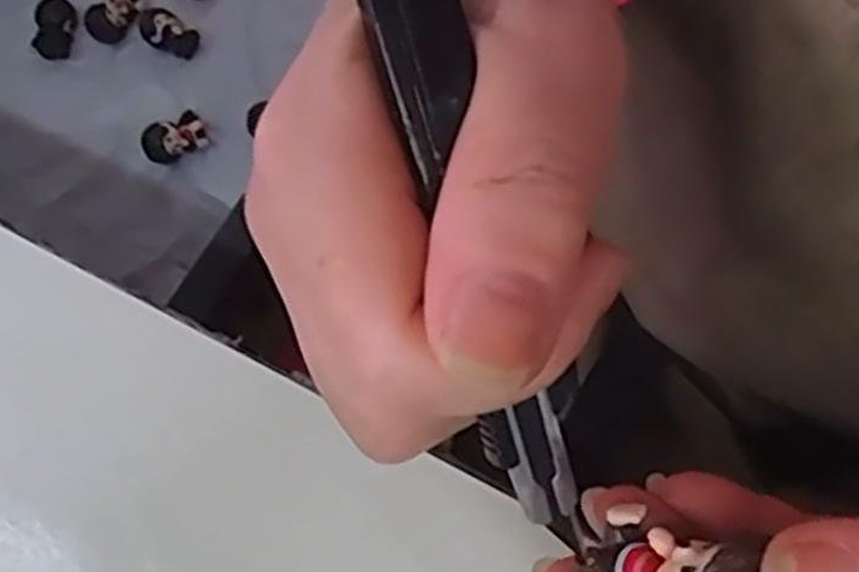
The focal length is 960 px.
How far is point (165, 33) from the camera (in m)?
0.613
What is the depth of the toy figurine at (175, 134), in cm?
60.2
